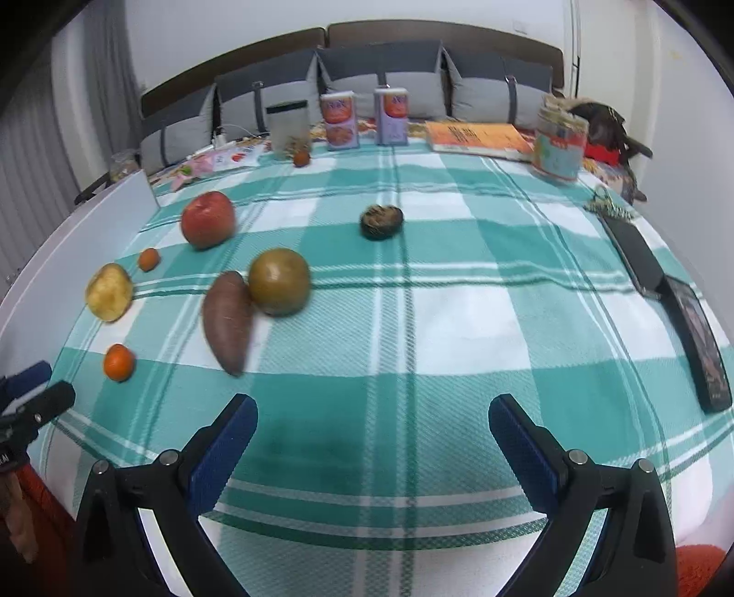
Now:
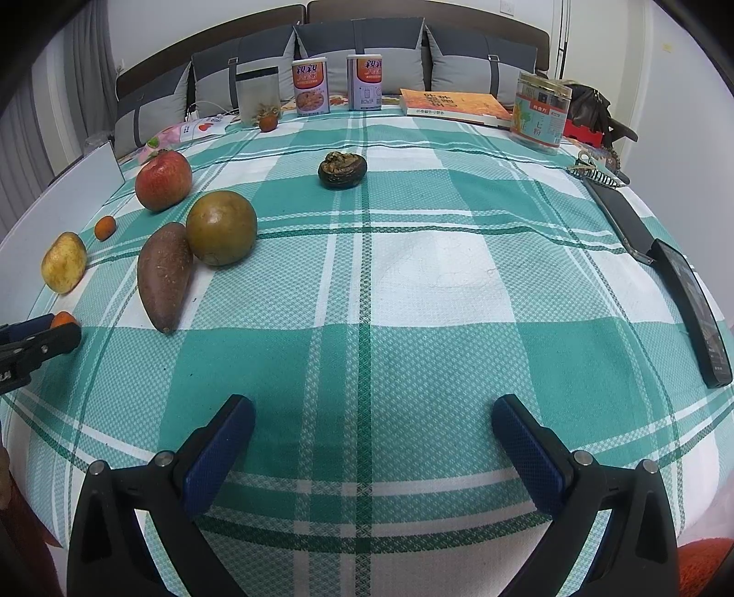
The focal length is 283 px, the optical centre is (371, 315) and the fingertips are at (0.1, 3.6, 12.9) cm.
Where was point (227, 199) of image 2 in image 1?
[286, 259]
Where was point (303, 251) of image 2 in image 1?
[353, 304]
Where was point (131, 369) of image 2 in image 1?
[200, 406]
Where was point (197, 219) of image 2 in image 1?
[260, 276]
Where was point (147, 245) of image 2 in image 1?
[211, 294]
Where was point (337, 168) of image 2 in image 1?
[377, 221]
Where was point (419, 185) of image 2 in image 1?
[450, 237]
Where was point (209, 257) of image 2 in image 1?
[270, 308]
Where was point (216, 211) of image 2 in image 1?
[278, 270]
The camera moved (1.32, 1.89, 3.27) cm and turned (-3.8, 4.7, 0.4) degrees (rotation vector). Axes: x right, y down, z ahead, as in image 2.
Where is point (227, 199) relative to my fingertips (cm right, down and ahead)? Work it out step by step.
Same point in image 1: (286, 259)
Lens distortion: too large to triangulate
Estimated depth ≈ 14.8 cm
Right of the camera ≈ -8.9 cm
Down from the camera ≈ -7.2 cm
Offset = (right, down, depth) - fingertips = (-8.9, -7.2, 14.8) - (0.1, 3.6, 12.9) = (-9.0, -10.8, 1.9) cm
Between the fingers? no
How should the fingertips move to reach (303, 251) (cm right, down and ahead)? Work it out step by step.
Same point in image 1: (353, 304)
Lens distortion: too large to triangulate
Estimated depth ≈ 17.2 cm
Right of the camera ≈ -4.2 cm
Down from the camera ≈ -4.1 cm
Offset = (right, down, depth) - fingertips = (-4.2, -4.1, 17.2) - (0.1, 3.6, 12.9) = (-4.3, -7.7, 4.3) cm
Between the fingers? no
